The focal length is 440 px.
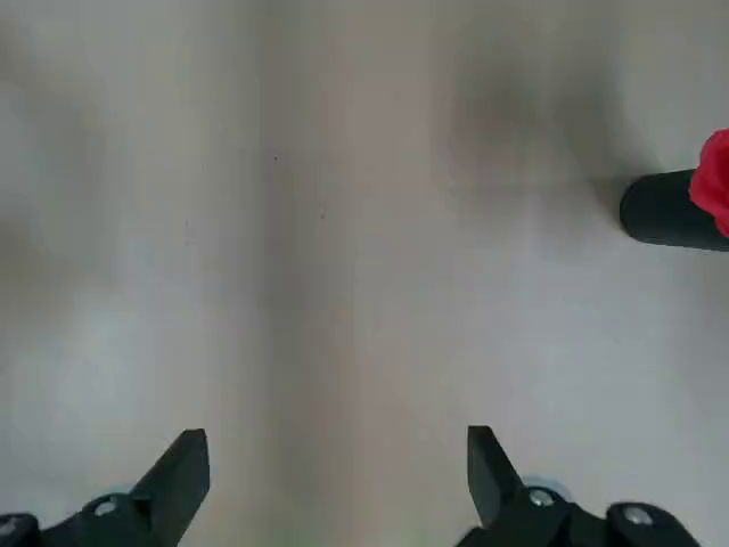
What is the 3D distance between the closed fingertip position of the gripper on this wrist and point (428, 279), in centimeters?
48.0

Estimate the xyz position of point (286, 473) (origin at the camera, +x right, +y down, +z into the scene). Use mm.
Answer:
(-121, 301, 667)

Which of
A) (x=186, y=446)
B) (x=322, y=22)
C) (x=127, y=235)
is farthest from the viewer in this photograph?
(x=127, y=235)

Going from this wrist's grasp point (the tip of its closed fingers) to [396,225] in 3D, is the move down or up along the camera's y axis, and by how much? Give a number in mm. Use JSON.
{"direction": "up", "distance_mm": 124}

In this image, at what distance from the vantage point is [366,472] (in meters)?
0.666

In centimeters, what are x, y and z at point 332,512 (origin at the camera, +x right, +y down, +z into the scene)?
(-5.2, 36.5, 67.6)

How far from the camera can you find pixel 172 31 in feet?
1.896

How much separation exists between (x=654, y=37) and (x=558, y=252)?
304 mm

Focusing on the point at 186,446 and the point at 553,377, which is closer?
the point at 186,446

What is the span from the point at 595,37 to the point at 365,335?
505 mm

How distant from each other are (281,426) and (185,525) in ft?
1.831

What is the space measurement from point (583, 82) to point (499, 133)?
0.422ft

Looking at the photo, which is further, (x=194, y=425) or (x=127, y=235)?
(x=194, y=425)

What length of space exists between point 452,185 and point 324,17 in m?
0.277

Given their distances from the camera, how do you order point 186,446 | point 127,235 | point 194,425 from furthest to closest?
point 194,425, point 127,235, point 186,446

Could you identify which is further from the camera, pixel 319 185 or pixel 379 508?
pixel 379 508

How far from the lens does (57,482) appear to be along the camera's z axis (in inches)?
26.42

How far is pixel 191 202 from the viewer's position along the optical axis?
0.610 metres

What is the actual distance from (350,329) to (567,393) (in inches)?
13.15

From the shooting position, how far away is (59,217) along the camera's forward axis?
2.016 ft

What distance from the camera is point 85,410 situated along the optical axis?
654 mm

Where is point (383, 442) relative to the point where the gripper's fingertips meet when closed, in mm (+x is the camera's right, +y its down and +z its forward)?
(34, 196, 504)

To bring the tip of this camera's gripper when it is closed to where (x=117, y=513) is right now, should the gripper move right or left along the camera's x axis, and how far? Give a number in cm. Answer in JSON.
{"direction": "left", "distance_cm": 4.6}

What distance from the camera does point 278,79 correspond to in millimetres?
586

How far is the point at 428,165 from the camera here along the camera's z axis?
0.600 meters

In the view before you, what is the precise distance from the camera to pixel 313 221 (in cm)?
61.2

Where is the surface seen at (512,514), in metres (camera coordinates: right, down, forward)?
(0.032, 0.052, 0.095)
